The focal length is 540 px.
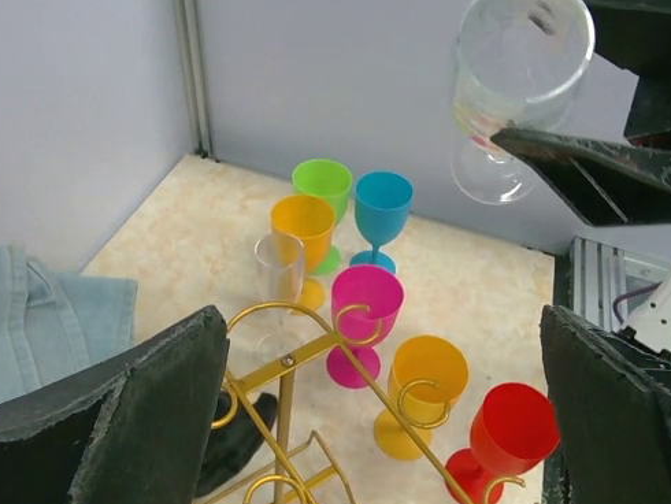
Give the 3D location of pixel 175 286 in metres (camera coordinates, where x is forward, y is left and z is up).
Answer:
(0.817, 0.236, -0.052)

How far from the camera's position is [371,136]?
94.8 cm

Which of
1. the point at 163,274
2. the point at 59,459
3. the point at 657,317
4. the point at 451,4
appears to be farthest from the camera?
the point at 163,274

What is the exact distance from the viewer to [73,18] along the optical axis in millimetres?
688

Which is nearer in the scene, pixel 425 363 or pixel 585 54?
pixel 585 54

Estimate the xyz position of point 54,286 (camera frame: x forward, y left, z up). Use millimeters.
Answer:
(550, 277, -35)

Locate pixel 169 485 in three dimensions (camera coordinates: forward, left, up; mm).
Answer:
(113, 34, -48)

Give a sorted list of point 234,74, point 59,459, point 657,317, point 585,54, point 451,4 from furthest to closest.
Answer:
1. point 234,74
2. point 451,4
3. point 657,317
4. point 585,54
5. point 59,459

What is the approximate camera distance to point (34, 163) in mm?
701

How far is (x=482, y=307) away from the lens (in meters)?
0.829

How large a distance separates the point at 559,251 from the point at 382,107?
43.0 cm

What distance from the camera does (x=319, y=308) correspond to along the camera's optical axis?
0.804m

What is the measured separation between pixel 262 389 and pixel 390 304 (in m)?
0.203

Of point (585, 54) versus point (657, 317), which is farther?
point (657, 317)

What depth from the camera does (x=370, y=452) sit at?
26.08 inches

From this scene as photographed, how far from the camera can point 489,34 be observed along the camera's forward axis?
0.231 m

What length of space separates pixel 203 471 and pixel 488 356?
1.362ft

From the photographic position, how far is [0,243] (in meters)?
0.686

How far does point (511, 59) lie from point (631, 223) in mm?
98

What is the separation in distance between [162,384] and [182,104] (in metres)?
0.950

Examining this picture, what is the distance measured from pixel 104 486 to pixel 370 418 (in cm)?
63.7

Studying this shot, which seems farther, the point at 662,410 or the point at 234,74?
the point at 234,74

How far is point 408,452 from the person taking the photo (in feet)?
2.163
